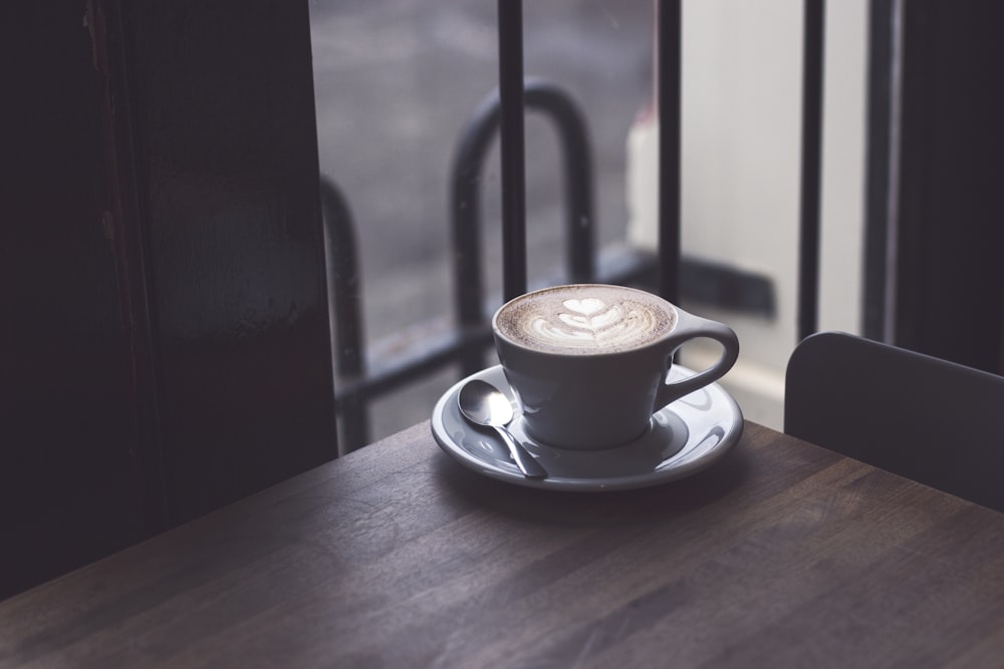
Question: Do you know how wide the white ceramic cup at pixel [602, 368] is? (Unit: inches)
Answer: Around 3 in across.

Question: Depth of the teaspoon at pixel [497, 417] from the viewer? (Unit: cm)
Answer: The teaspoon at pixel [497, 417] sits about 92 cm away.

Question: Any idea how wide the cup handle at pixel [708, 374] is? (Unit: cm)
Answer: 3 cm or so.

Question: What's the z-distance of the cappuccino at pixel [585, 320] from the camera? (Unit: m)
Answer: Estimated at 0.90 m.

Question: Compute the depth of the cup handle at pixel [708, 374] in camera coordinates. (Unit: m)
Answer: I'd say 0.89 m.

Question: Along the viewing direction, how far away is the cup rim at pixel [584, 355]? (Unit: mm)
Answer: Roughly 848 mm.

